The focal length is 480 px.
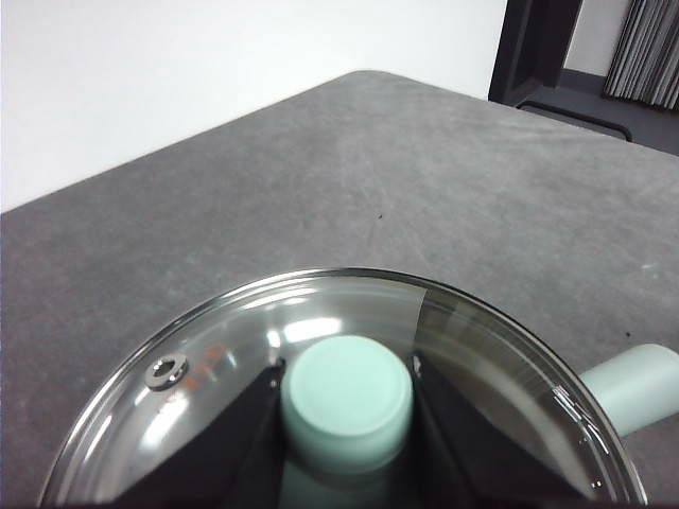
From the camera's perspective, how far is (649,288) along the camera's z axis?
16.95 inches

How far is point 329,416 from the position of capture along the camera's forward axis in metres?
0.100

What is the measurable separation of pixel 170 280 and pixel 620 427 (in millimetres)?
341

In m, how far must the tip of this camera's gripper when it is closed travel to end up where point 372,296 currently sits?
0.064

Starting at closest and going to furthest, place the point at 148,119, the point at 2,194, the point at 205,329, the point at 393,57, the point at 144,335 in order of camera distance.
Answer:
the point at 205,329
the point at 144,335
the point at 2,194
the point at 148,119
the point at 393,57

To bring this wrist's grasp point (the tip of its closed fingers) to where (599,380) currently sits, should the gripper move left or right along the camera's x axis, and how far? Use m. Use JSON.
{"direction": "right", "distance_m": 0.106}

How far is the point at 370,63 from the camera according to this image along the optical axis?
0.848 meters

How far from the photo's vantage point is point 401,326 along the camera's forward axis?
0.598ft

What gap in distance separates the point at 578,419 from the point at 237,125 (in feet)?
1.907

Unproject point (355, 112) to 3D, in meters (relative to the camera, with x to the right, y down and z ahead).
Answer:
(0.012, -0.204, 0.691)

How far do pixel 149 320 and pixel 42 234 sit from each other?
6.57 inches

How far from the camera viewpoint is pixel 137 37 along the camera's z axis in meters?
0.511

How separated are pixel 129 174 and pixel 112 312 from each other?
21.5 cm

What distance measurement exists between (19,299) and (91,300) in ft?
0.186

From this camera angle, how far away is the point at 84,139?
1.677 feet

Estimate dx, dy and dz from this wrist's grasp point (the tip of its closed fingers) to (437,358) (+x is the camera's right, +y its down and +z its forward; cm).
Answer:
(3.2, 0.9, 5.4)

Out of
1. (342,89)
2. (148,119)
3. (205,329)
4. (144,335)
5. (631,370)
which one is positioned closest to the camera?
(205,329)

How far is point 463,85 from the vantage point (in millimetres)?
1186

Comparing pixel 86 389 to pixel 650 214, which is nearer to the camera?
pixel 86 389

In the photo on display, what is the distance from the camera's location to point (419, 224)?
490 mm

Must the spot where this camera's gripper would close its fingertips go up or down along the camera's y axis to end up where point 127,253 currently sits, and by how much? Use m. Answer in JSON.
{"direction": "up", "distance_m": 0.031}

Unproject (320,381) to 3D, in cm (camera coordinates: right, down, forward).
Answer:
(-0.6, 2.8, 10.7)

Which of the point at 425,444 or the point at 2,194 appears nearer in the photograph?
the point at 425,444

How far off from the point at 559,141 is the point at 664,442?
44.0 cm

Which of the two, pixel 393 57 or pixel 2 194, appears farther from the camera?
pixel 393 57

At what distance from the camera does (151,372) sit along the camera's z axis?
0.156m

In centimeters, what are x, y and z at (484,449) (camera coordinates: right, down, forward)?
(2.2, 3.1, 7.8)
